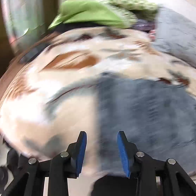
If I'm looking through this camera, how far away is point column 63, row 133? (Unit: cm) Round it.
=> roughly 18cm
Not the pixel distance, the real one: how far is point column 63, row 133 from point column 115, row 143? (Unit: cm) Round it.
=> roughly 9cm
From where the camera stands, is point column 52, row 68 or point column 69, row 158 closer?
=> point column 69, row 158
